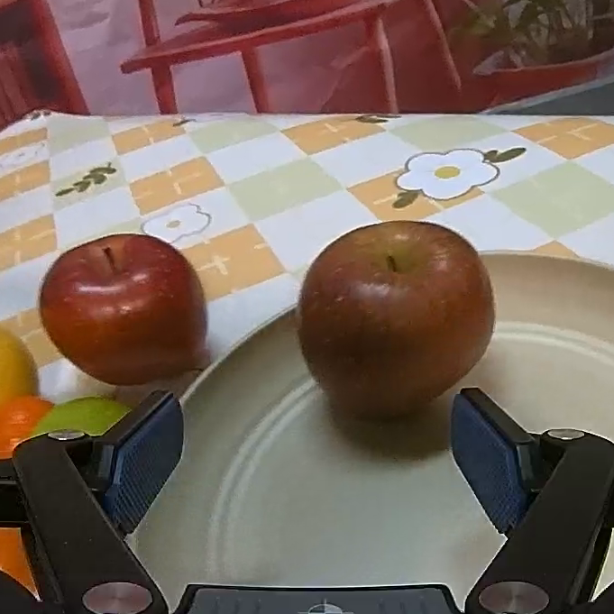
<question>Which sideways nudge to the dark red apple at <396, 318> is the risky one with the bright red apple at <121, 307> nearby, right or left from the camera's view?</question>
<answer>left</answer>
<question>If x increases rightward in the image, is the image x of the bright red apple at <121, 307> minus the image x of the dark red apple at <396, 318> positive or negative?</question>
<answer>negative</answer>
